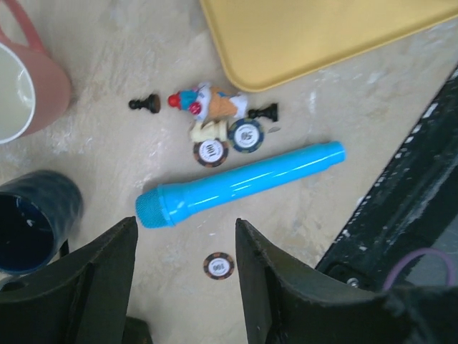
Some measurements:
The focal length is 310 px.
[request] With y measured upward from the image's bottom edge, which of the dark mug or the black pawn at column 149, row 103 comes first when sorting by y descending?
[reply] The black pawn
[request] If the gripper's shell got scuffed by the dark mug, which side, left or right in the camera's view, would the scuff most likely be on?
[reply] Left
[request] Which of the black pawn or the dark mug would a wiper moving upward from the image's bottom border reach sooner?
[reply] The dark mug
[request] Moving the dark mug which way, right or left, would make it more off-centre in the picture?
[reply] Left
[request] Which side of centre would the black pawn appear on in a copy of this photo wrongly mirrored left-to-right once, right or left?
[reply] Right
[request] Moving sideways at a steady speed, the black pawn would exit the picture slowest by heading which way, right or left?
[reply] Right
